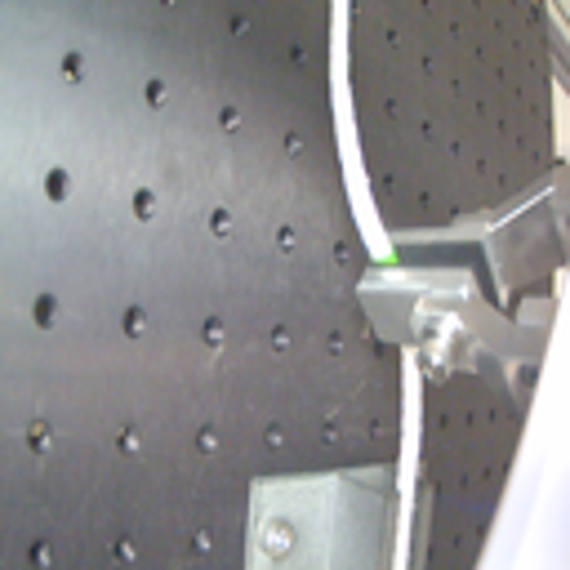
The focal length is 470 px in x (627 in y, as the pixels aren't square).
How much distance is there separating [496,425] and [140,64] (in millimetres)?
230

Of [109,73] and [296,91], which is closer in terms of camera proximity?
[109,73]

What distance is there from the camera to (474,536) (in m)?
0.235

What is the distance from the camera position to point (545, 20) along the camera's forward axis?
0.302m

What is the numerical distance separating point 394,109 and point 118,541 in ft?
0.536

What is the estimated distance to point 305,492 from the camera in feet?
0.515

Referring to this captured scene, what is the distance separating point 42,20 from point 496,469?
0.271 meters

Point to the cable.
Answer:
(349, 158)

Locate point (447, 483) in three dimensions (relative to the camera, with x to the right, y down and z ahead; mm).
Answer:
(83, 75, 216)

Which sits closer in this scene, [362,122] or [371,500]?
[371,500]

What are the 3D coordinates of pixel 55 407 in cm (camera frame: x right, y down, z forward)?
(-5.9, 2.4, 11.2)

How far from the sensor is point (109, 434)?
0.395 ft

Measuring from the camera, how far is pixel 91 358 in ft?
0.386

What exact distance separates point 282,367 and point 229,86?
0.071 metres

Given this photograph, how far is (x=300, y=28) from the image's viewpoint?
16.0cm

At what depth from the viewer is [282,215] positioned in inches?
6.12

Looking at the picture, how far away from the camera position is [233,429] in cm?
14.4

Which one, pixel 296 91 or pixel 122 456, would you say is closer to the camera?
pixel 122 456
